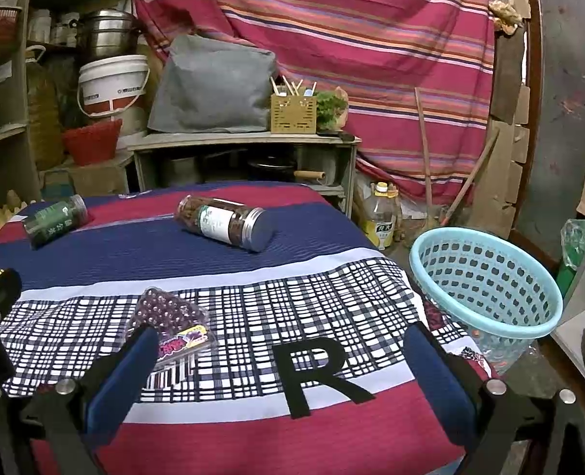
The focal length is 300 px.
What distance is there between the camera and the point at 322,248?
39.3 centimetres

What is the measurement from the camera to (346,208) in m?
1.056

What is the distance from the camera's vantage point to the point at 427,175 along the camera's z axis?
144.4 centimetres

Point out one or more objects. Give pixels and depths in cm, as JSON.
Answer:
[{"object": "striped curtain", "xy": [326, 16], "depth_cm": 104.9}, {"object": "light-blue basket", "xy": [484, 286], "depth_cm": 45.5}, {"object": "pack", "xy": [171, 321], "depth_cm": 26.1}]

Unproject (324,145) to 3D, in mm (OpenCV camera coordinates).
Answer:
(116, -328, 1025)

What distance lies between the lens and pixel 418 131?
1.391 m

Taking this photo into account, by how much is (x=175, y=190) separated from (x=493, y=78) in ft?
5.929

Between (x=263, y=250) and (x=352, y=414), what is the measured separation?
0.254 metres

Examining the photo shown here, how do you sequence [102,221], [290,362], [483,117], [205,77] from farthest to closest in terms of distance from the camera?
[483,117]
[205,77]
[102,221]
[290,362]

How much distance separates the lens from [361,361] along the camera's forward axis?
0.239 metres

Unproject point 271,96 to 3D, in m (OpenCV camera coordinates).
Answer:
(-0.066, -0.458, 0.891)

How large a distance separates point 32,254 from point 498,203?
2078mm

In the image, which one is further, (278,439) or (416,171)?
(416,171)

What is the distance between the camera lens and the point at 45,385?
17.5cm

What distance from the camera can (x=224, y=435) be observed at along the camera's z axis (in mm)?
173

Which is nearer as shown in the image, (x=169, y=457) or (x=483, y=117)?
(x=169, y=457)

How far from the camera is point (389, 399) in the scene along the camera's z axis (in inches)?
7.90

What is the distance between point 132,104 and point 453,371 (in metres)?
1.235
